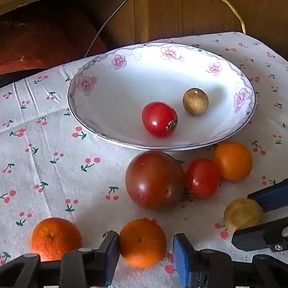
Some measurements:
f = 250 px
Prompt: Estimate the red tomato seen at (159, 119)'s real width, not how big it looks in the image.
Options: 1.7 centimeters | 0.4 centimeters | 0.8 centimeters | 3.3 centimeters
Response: 3.3 centimeters

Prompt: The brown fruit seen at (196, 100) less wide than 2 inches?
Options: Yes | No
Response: Yes

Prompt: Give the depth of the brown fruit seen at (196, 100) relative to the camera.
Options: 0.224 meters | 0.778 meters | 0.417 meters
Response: 0.224 meters

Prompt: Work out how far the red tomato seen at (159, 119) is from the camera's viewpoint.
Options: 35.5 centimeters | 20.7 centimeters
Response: 20.7 centimeters

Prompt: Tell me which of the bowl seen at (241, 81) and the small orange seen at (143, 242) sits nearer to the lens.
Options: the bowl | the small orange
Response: the small orange

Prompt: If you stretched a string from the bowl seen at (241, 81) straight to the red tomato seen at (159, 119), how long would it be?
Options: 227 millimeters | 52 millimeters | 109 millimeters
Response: 109 millimeters

